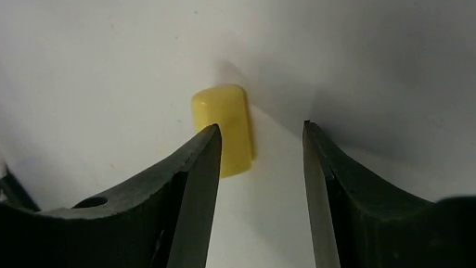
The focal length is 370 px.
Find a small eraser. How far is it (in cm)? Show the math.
Pixel: (222, 105)
Edge pixels: (217, 87), (230, 175)
Apparent size = √((230 - 217)² + (175 - 87)²) = 89 px
True size ≈ 4.0 cm
Distance from the camera = focal length · true size / apparent size = 370 · 4.0 / 89 = 16.6 cm
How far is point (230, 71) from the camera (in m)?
0.167
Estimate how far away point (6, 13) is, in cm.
30.8
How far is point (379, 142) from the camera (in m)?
0.132
